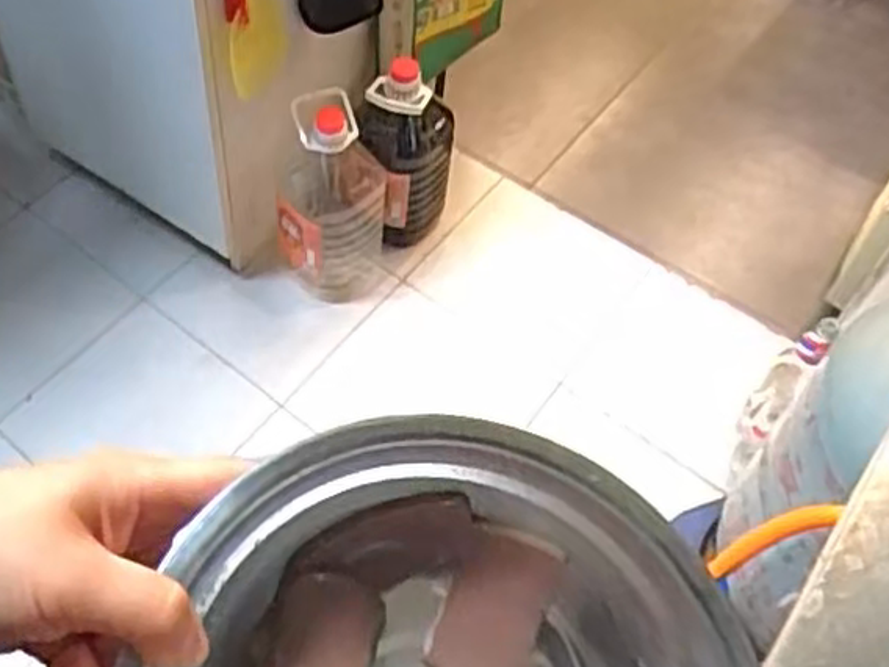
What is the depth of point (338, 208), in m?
1.415
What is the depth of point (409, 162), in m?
1.490
